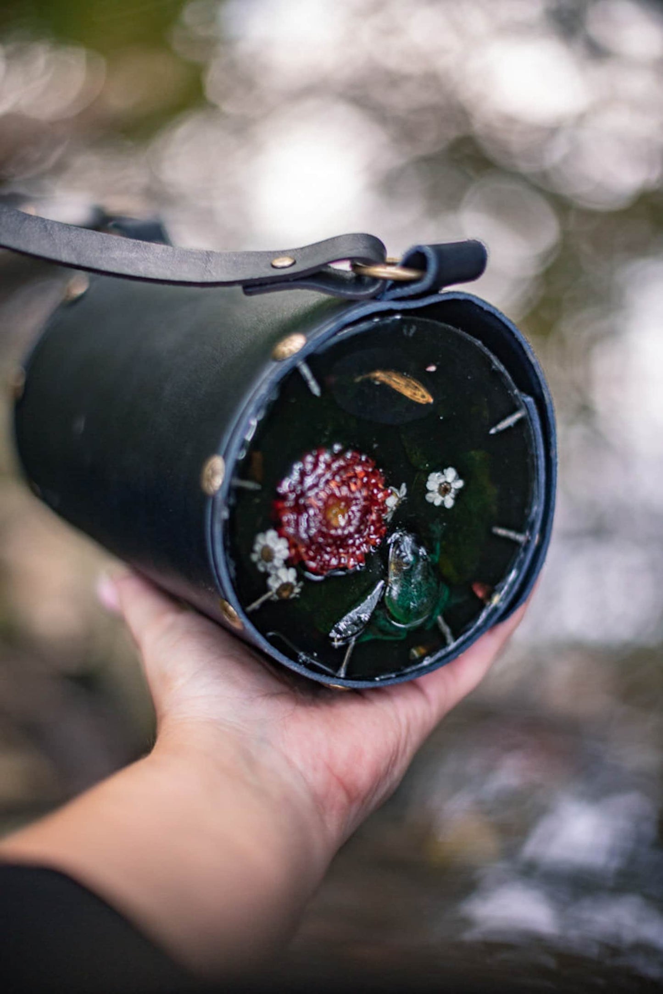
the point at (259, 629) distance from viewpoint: 385 mm
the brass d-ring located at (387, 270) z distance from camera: 368 mm
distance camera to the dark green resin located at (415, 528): 403 mm
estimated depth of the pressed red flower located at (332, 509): 386 mm
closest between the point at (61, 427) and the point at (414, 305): The point at (414, 305)
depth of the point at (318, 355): 373 mm
